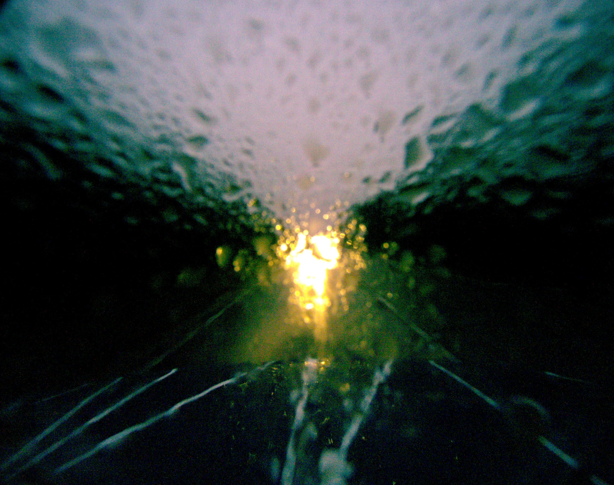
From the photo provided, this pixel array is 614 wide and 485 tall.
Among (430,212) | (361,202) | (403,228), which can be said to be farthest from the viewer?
(361,202)

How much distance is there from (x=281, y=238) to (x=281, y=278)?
137ft

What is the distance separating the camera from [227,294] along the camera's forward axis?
7.92m

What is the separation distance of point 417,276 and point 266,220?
36659mm

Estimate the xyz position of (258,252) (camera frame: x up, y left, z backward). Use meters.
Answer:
(-1.28, 6.09, -29.08)

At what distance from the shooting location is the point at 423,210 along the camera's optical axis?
2552cm

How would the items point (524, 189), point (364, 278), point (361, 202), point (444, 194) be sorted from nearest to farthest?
point (364, 278), point (524, 189), point (444, 194), point (361, 202)

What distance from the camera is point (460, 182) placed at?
19.2m

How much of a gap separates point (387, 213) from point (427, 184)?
13.9 metres

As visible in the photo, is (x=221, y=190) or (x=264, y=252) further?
(x=221, y=190)

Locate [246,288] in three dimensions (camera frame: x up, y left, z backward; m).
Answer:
(-1.76, 2.33, -8.96)

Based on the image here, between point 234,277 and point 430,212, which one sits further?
point 430,212

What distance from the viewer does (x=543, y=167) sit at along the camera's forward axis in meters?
14.1

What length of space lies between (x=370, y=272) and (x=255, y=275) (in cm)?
583

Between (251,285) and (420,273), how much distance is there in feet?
25.0

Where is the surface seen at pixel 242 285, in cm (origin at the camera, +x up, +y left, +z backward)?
(-174, 261, -934)

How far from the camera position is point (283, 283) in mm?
9495

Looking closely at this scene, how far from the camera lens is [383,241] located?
33.1 m

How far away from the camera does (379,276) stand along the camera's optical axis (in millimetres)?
10476

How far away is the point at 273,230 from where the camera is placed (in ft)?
155

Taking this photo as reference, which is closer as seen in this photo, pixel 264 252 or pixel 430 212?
pixel 430 212

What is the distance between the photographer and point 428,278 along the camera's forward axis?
31.2 ft

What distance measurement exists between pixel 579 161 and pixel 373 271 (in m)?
12.8
